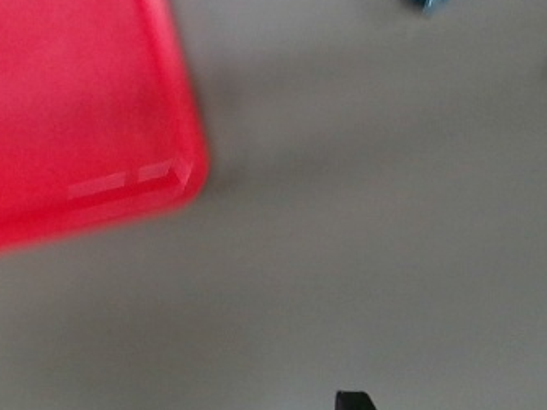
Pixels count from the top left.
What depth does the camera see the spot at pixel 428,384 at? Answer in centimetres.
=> ~62.5 cm
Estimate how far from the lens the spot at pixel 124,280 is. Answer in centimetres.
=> ~54.7 cm
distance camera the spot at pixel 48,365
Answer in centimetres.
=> ~56.9 cm
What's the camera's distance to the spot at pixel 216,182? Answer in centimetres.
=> ~52.1 cm
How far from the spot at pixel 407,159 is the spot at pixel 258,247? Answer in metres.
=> ~0.143 m
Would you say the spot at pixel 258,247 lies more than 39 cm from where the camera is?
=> yes
